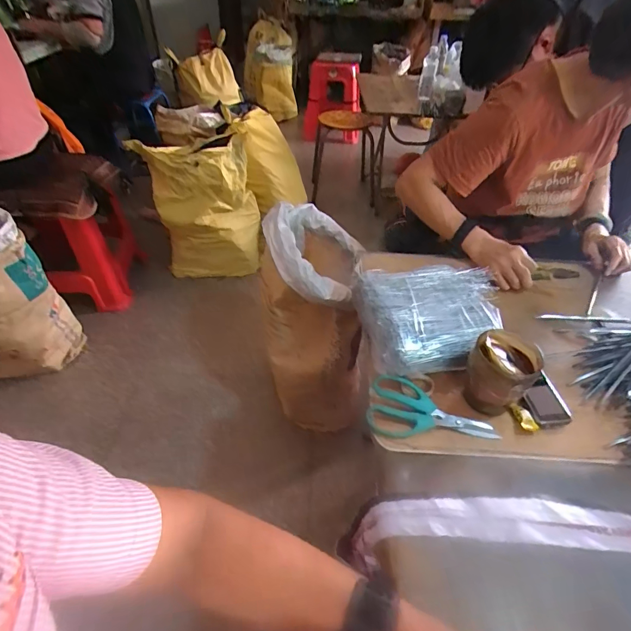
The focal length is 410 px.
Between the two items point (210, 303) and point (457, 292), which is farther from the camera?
point (210, 303)

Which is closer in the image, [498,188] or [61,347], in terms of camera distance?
[498,188]

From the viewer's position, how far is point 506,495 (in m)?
0.503

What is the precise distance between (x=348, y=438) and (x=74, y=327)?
1.020 m

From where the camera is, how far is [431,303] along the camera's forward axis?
68.0cm

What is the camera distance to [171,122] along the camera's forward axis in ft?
4.906

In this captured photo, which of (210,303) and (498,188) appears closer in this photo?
(498,188)

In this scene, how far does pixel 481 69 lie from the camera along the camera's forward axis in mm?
1206

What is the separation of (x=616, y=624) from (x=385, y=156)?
7.851 feet

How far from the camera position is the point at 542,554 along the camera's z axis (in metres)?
0.454

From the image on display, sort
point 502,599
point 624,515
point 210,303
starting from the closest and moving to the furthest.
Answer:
point 502,599
point 624,515
point 210,303

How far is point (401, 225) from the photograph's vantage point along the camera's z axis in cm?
191.5

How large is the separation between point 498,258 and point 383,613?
691mm

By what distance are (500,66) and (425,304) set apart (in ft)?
3.011

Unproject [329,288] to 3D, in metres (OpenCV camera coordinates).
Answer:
(0.034, -0.066, 0.973)

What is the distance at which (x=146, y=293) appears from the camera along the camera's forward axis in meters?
1.738

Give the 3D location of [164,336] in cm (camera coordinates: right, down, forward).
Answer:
(-59.6, 8.5, 160.8)

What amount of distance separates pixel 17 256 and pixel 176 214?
0.539 metres

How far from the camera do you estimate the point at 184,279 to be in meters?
1.756

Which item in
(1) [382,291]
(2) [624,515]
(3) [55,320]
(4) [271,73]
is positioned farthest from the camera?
(4) [271,73]

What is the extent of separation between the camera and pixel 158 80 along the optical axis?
1809 millimetres

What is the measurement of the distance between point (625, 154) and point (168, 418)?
65.98 inches

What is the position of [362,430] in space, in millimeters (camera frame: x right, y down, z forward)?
(137, 336, 1190)
